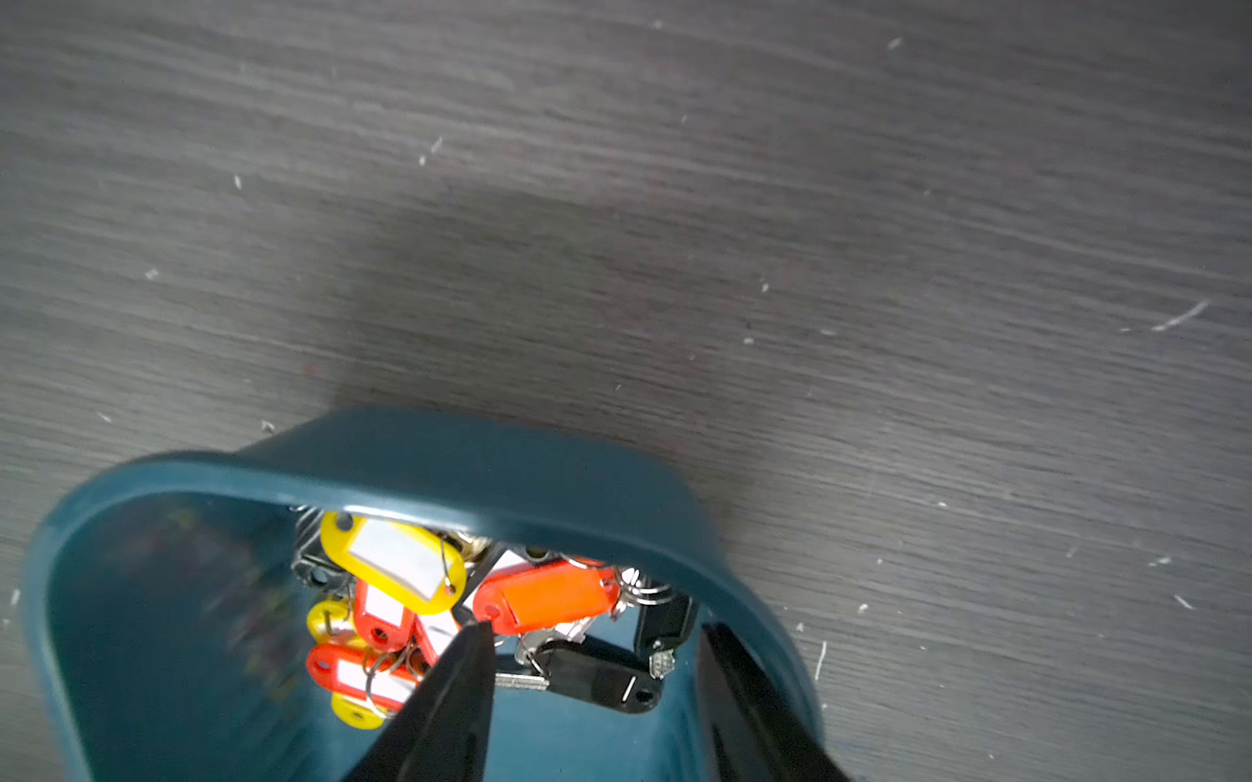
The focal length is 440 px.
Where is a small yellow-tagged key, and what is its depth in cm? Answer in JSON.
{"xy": [398, 558], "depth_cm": 13.3}
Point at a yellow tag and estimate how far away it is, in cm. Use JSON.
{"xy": [349, 709], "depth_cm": 16.5}
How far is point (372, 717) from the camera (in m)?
0.167
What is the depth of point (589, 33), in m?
0.106
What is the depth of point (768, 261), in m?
0.117
